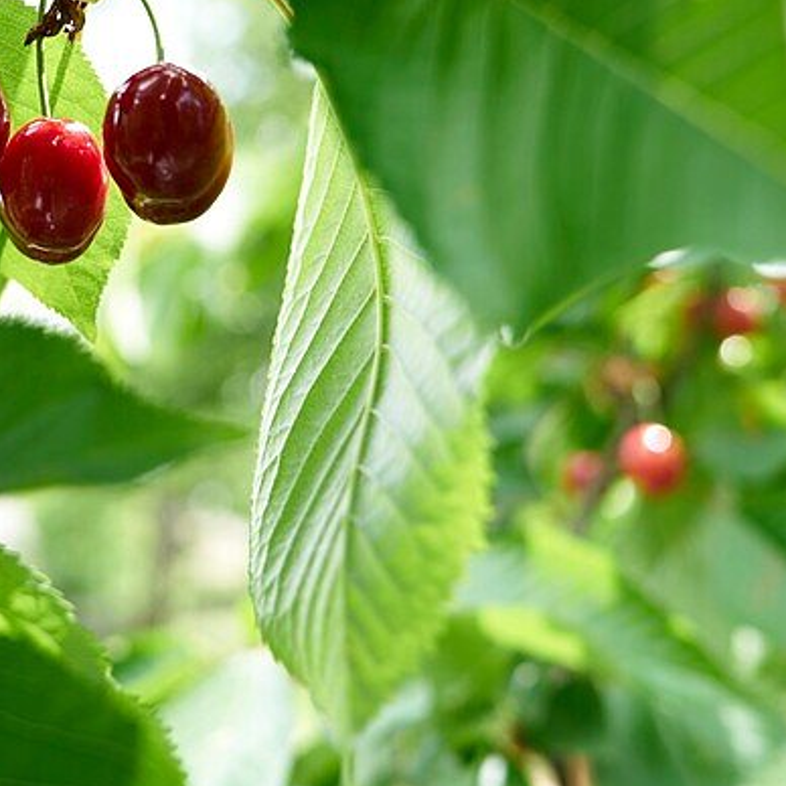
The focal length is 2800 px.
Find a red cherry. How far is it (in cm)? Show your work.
Pixel: (169, 142)
Edges: (156, 65), (177, 223)
Apparent span = sqrt((177 - 156)^2 + (223 - 65)^2) = 159 px
True span ≈ 2.4 cm
Distance = focal length * true span / apparent span = 2800 * 2.4 / 159 = 42.3 cm
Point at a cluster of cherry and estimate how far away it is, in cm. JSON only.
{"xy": [63, 154], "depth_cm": 41.4}
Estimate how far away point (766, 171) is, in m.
0.287
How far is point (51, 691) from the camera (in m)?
0.320
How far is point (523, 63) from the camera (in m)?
0.310
